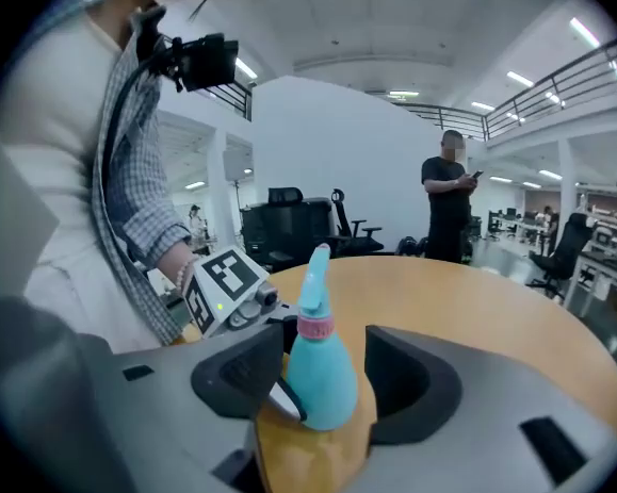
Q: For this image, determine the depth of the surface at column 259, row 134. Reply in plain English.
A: The z-distance from the camera to the surface at column 259, row 134 is 2.78 m.
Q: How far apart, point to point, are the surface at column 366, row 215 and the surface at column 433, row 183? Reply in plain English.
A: The estimated distance from the surface at column 433, row 183 to the surface at column 366, row 215 is 1.56 m.
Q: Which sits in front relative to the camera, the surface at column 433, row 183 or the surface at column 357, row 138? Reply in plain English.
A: Checking the surface at column 433, row 183 against the surface at column 357, row 138, the one with less depth is the surface at column 433, row 183.
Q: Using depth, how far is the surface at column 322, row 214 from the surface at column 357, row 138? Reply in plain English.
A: The surface at column 357, row 138 lies at a distance from the surface at column 322, row 214 of about 1.50 m.
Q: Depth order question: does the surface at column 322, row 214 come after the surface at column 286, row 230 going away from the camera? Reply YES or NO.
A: YES
